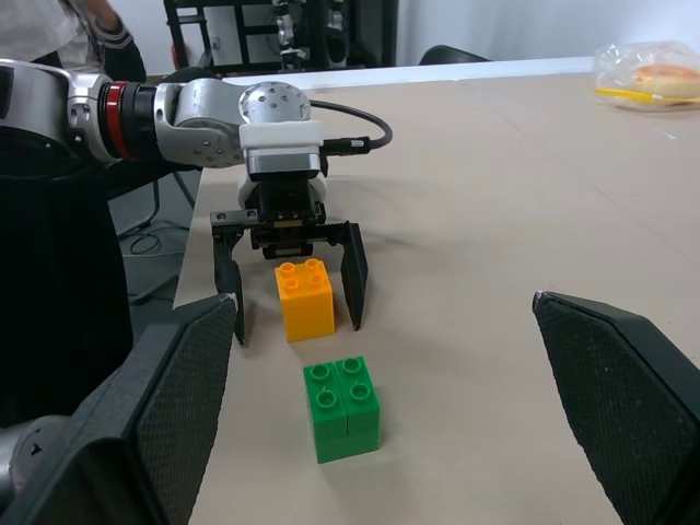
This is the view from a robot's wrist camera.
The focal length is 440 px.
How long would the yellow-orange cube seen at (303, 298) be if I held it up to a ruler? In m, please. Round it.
0.05
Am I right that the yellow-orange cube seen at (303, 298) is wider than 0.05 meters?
no
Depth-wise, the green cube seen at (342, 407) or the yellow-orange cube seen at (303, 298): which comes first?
green cube
